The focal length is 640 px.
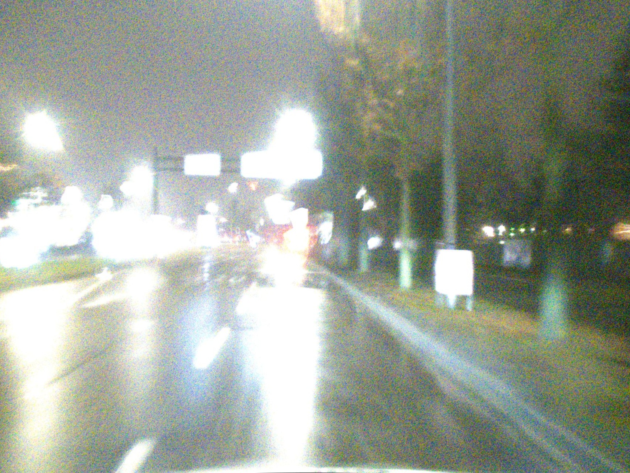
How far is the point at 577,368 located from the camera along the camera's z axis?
704 centimetres

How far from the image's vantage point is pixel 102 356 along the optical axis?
309 inches

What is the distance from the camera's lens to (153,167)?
41.8m

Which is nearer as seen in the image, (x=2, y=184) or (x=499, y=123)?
(x=499, y=123)

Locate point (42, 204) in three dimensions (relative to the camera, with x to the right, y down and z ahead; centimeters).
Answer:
(-2502, -280, 5798)

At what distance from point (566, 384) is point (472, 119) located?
12.2 meters

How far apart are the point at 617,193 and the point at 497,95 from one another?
15.3 meters

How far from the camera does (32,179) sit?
5731 centimetres

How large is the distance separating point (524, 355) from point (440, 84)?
9769 millimetres

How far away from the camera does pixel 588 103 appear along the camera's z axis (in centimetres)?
754

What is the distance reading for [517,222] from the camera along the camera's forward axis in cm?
3901

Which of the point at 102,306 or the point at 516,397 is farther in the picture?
the point at 102,306

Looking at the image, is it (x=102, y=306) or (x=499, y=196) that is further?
(x=499, y=196)

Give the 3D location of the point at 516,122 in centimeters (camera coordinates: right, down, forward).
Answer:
(563, -302, 1782)

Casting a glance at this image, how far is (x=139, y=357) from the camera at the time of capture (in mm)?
7991

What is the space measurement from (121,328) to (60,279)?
1051 centimetres

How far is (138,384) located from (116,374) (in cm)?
59

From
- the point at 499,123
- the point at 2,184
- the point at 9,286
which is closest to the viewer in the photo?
the point at 9,286

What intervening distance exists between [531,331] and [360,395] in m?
4.62

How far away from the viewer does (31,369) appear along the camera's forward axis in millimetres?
7330

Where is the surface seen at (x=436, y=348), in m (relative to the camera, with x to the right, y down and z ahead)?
(1.65, 1.45, 8.67)

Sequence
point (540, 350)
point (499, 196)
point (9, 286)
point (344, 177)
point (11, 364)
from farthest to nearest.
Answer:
point (499, 196)
point (344, 177)
point (9, 286)
point (540, 350)
point (11, 364)

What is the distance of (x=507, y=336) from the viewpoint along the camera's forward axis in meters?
8.95
